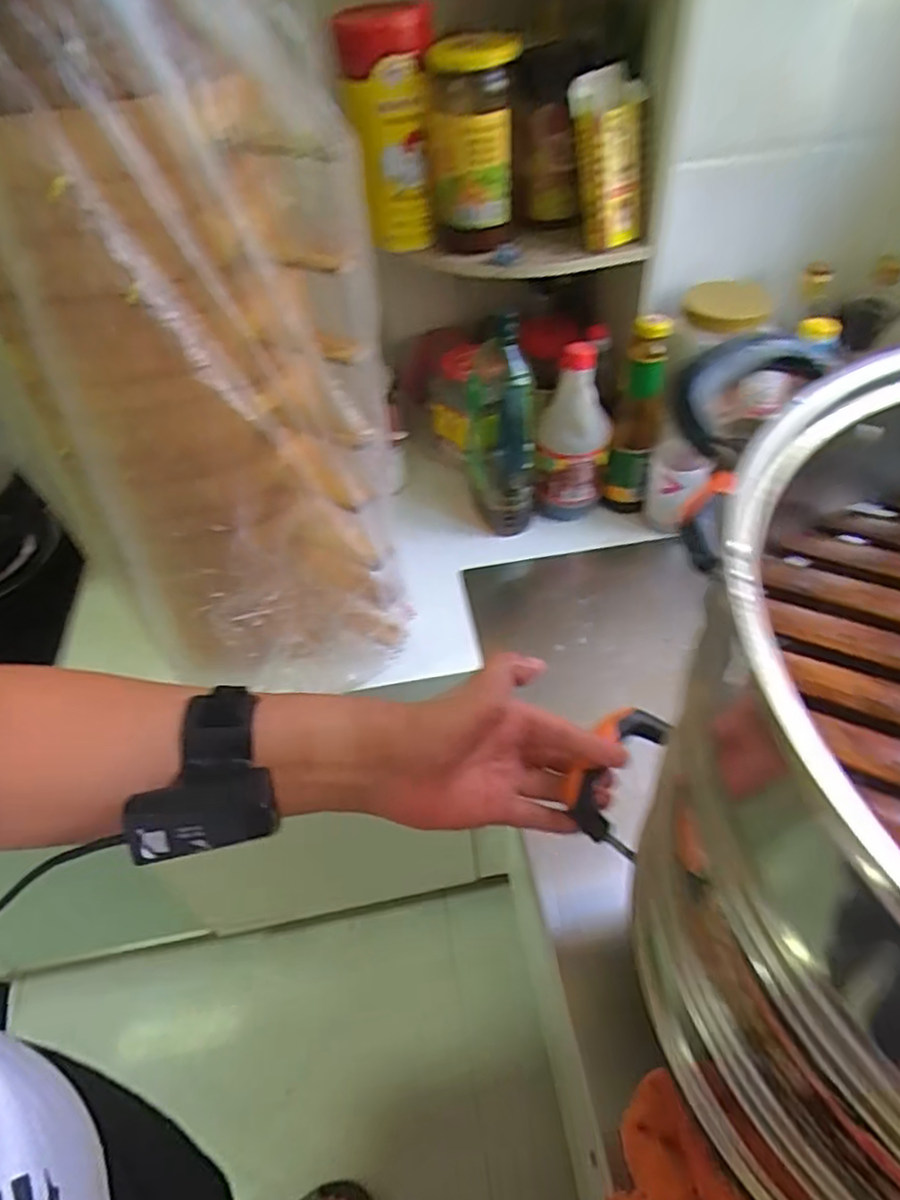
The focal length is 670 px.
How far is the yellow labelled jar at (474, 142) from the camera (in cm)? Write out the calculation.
Opposite edges: (473, 33), (473, 253)
Actual size ~ 23.1 cm
Size in pixels = 253 - 33 = 220 px
Depth = focal length * actual size / size in pixels = 670 * 23.1 / 220 = 70.4 cm
